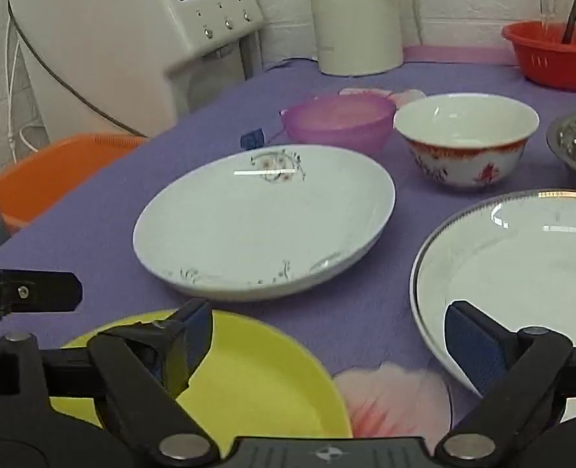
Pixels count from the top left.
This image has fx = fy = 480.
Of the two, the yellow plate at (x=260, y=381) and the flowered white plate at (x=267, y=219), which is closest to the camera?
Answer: yellow plate
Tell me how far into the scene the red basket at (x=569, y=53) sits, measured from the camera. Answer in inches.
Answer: 17.6
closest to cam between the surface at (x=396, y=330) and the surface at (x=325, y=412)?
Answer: surface at (x=325, y=412)
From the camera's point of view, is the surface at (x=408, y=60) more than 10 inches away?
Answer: Yes
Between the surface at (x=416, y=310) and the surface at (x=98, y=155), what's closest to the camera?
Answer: surface at (x=416, y=310)
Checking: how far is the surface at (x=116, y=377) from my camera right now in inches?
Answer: 3.0
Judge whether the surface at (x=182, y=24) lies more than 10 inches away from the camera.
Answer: Yes
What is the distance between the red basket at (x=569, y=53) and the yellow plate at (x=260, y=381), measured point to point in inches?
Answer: 18.9
